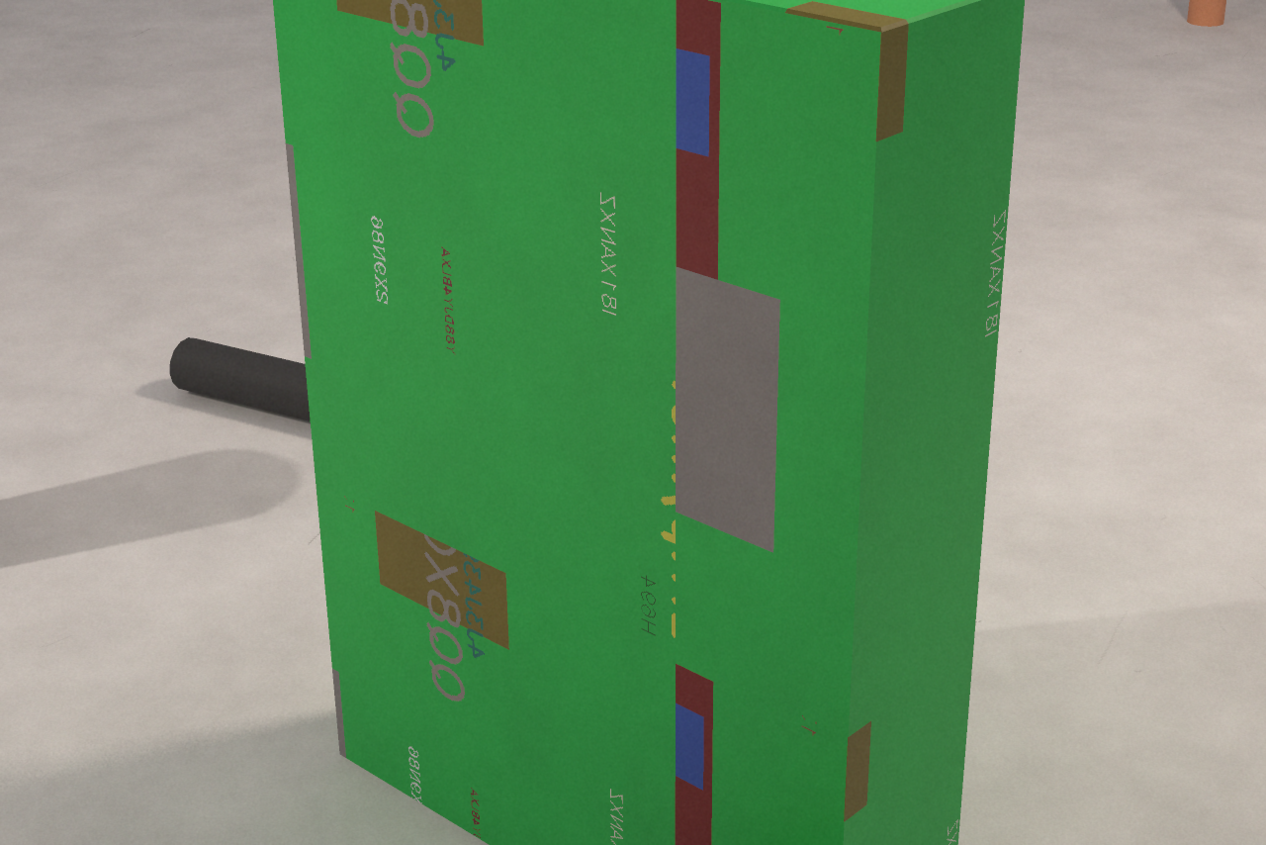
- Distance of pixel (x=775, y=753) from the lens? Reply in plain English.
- 499 millimeters from the camera.
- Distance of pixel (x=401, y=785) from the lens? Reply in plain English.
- 628 millimeters from the camera.
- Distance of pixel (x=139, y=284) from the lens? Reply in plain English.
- 1038 millimeters from the camera.
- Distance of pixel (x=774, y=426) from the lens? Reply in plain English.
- 461 millimeters from the camera.
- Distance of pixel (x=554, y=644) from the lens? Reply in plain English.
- 548 millimeters from the camera.
